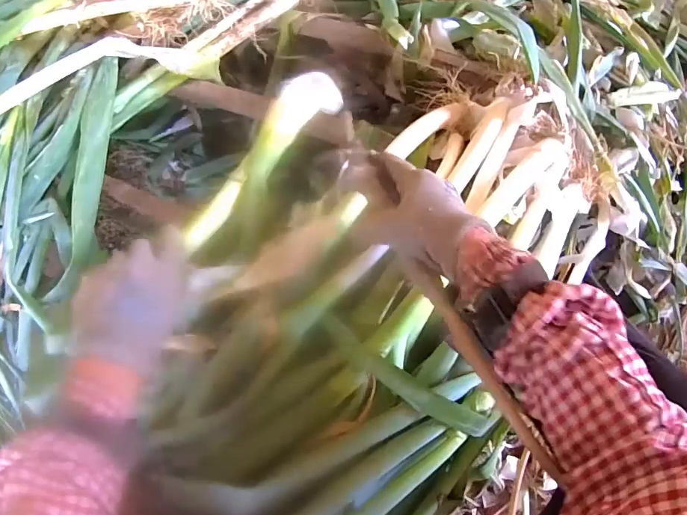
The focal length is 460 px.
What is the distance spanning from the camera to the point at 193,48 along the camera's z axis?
57.6 cm

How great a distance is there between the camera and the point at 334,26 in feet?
2.127

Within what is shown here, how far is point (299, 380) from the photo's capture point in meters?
0.413

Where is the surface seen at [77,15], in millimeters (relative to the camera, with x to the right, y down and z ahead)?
(-325, -318, 450)

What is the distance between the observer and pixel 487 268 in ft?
1.021

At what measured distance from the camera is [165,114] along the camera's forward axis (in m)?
0.852

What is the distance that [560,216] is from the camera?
1.695 feet

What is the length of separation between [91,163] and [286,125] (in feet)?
0.799

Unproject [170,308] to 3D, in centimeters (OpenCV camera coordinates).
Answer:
(-13.8, 3.9, 34.7)

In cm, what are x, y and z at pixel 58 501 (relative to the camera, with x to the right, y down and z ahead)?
(-18.4, 15.3, 22.3)

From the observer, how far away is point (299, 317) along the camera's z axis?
1.479 ft

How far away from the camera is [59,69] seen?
1.529 feet

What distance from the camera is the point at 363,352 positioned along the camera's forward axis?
41.1 cm

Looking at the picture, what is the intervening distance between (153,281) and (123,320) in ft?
0.130

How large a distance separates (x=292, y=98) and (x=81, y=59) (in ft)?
0.919
